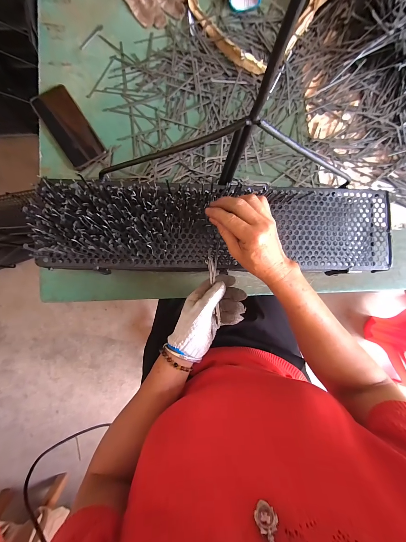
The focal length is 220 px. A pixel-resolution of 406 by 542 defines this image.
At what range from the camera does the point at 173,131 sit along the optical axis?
0.456 metres

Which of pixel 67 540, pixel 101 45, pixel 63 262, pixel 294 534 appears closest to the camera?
pixel 294 534

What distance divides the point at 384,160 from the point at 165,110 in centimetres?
49.7

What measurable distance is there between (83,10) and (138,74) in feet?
0.566

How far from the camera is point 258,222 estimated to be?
0.880ft

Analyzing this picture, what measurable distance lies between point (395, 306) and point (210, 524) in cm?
130.7

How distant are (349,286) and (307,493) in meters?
0.399

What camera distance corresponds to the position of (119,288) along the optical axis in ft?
1.418

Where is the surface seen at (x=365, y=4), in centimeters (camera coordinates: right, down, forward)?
(35.0, -57.5, 46.5)

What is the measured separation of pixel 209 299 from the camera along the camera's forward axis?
1.067ft

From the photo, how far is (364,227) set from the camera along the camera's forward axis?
391 millimetres

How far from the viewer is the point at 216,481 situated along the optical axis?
0.197m

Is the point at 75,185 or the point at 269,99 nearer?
the point at 75,185

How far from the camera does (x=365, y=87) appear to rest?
47.5 cm

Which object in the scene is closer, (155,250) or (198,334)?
(198,334)

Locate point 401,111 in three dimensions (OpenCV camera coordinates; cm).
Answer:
(43.2, -34.8, 46.9)

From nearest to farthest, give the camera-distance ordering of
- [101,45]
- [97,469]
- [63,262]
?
[97,469], [63,262], [101,45]

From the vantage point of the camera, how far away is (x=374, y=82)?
47.6cm

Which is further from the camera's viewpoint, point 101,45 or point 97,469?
point 101,45

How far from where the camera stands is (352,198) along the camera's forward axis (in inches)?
15.22

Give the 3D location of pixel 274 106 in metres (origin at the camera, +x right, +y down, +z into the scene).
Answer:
(0.157, -0.362, 0.473)

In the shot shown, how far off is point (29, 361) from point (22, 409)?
0.235 m

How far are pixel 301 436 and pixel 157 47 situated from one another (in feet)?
2.340
